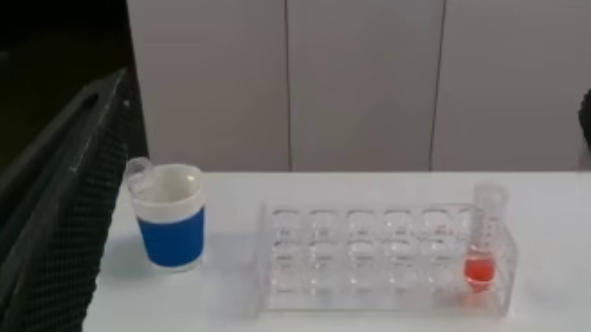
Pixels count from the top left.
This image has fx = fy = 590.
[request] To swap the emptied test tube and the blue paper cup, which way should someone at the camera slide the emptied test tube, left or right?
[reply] left
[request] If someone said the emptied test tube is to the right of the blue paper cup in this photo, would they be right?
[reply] yes
